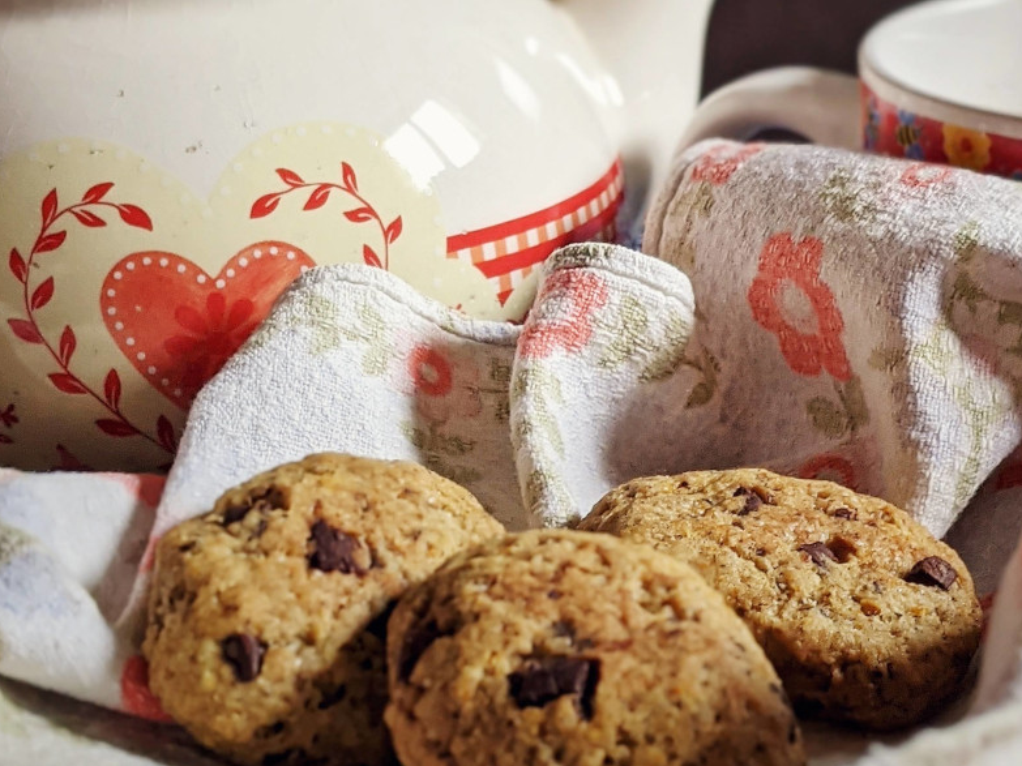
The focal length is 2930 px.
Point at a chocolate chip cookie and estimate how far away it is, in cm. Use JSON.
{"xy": [585, 689], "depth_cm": 38.7}
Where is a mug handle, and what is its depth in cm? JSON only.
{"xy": [783, 108], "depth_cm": 55.7}
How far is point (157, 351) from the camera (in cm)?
47.4
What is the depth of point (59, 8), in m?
0.479
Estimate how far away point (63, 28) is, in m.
0.478
